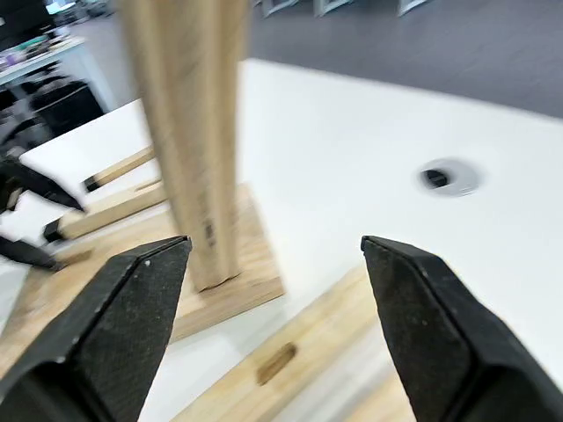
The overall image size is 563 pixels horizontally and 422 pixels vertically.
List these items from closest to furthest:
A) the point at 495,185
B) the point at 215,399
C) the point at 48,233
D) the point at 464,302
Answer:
the point at 464,302 → the point at 215,399 → the point at 495,185 → the point at 48,233

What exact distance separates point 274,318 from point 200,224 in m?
0.102

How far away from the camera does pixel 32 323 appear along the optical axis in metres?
0.256

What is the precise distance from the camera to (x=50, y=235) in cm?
33.0

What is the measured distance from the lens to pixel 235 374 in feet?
0.563

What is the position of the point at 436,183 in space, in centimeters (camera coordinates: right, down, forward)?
(16.3, -4.6, 27.7)

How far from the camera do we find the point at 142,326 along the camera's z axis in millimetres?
69

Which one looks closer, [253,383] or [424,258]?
[424,258]

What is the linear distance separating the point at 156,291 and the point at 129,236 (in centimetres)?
28.0

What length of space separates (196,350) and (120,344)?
6.66 inches

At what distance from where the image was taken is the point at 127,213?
34.5cm

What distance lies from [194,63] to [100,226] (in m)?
0.315

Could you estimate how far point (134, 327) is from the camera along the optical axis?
0.065 metres

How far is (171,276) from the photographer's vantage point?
8.6cm

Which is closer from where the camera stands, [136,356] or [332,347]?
[136,356]

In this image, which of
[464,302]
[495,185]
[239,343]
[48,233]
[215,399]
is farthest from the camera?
[48,233]

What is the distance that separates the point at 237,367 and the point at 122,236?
0.232 m

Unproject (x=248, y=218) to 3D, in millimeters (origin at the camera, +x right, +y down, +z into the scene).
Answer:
(-30, -10, 269)

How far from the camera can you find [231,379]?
170 millimetres

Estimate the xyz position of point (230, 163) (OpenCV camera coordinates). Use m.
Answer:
(-0.026, -0.035, 0.143)

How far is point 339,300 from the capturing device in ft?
0.625

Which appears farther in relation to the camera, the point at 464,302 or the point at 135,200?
the point at 135,200
